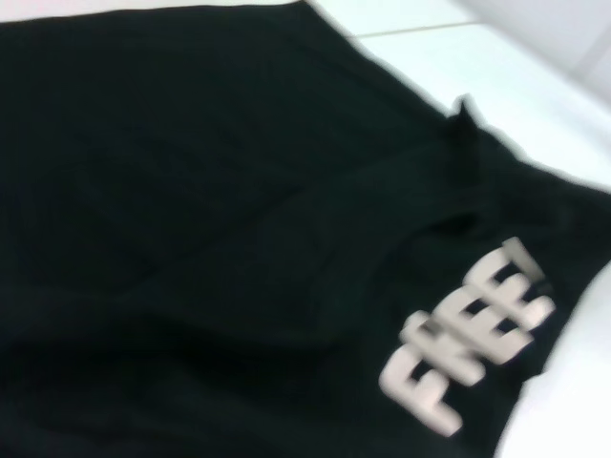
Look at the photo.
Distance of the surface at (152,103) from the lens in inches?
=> 16.6 inches
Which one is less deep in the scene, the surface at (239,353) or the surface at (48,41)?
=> the surface at (239,353)
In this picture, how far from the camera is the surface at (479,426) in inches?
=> 12.6 inches
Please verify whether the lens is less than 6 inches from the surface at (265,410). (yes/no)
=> no
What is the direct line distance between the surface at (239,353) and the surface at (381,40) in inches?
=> 20.5 inches
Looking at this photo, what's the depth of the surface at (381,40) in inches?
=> 27.7 inches
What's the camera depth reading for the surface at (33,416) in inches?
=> 9.2 inches
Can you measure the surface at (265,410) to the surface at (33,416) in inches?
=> 3.9 inches
